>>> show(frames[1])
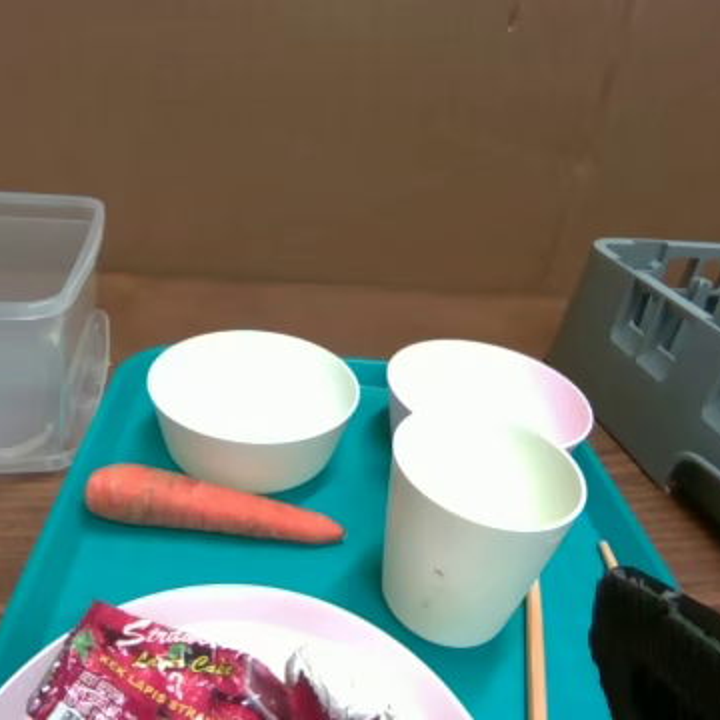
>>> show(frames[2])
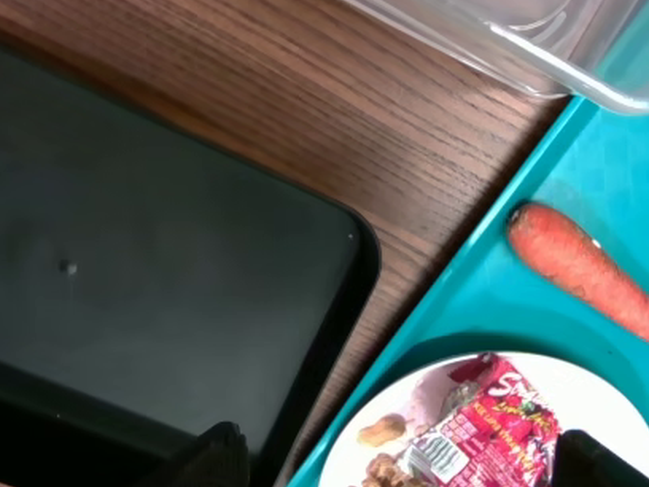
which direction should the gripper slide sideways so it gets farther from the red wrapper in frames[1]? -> right
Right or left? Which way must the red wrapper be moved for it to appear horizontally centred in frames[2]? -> left
